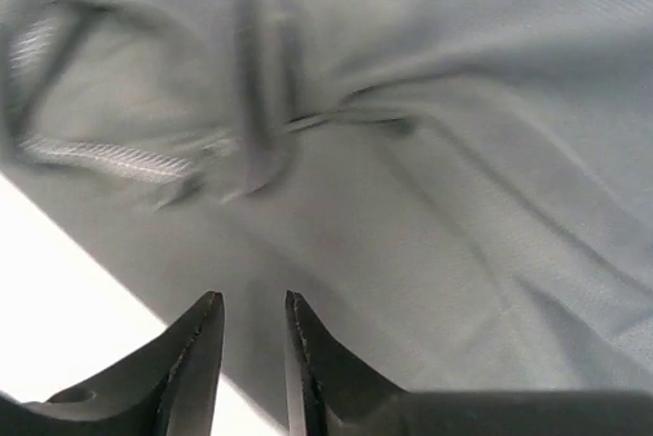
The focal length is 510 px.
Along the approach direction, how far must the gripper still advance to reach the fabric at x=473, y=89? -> around 46 millimeters
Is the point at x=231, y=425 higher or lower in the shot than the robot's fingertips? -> lower
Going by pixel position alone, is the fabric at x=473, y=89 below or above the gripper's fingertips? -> above
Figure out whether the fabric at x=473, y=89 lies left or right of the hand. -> right
